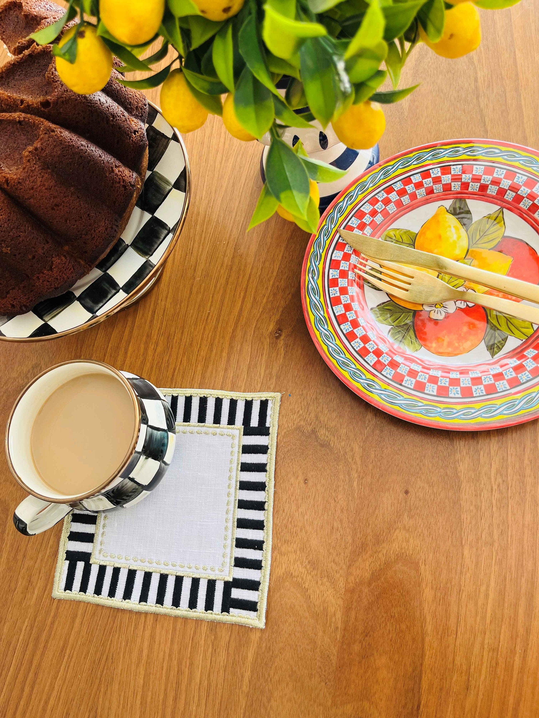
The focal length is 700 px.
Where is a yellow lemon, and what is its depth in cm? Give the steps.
Pixel: (85, 62)
Endpoints: (85, 94), (86, 24)
Span in pixels = sqrt((86 - 85)^2 + (94 - 24)^2) = 70 px
Actual span ≈ 3.7 cm
Distance from the camera = focal length * actual span / span in pixels = 700 * 3.7 / 70 = 37.0 cm
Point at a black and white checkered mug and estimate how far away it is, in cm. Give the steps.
Pixel: (112, 489)
Endpoints: (19, 482), (171, 411)
Span in pixels = sqrt((171 - 19)^2 + (482 - 411)^2) = 168 px
Actual span ≈ 11.9 cm
Distance from the camera = focal length * actual span / span in pixels = 700 * 11.9 / 168 = 49.6 cm
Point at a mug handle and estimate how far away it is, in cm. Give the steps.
Pixel: (38, 515)
Endpoints: (13, 521), (70, 507)
Span in pixels = sqrt((70 - 13)^2 + (521 - 507)^2) = 59 px
Actual span ≈ 4.0 cm
Distance from the camera = focal length * actual span / span in pixels = 700 * 4.0 / 59 = 47.5 cm
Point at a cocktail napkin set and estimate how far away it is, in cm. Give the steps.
Pixel: (188, 520)
Endpoints: (119, 607), (279, 395)
Span in pixels = sqrt((279 - 119)^2 + (607 - 395)^2) = 266 px
Actual span ≈ 20.1 cm
Distance from the camera = focal length * actual span / span in pixels = 700 * 20.1 / 266 = 52.9 cm
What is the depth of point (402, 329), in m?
0.516
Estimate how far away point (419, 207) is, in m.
0.531
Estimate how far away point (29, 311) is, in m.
0.531
